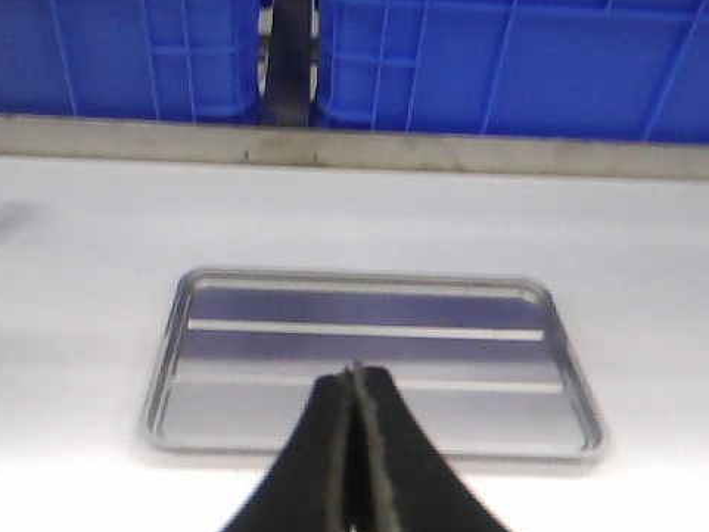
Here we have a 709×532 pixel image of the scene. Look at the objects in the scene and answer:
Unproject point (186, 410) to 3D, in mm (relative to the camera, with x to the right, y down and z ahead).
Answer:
(-88, 75, 382)

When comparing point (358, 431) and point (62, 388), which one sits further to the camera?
point (62, 388)

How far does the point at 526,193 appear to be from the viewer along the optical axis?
1.933 feet

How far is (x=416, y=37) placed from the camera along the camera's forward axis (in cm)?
53.7

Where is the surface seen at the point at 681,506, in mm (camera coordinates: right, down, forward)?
(158, 115, 363)

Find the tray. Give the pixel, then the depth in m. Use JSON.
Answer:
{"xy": [242, 400], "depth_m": 0.389}

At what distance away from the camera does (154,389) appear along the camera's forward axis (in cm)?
39.0

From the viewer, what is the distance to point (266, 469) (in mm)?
360

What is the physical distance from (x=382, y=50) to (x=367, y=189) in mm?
108

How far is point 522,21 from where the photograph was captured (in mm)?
528

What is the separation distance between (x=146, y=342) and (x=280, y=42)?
14.99 inches

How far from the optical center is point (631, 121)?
598 millimetres

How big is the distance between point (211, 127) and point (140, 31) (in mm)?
90

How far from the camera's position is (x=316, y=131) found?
586 mm

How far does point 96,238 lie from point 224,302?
118mm

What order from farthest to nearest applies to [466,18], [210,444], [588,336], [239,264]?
1. [466,18]
2. [239,264]
3. [588,336]
4. [210,444]

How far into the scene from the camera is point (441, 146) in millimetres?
597

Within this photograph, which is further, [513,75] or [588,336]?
[513,75]
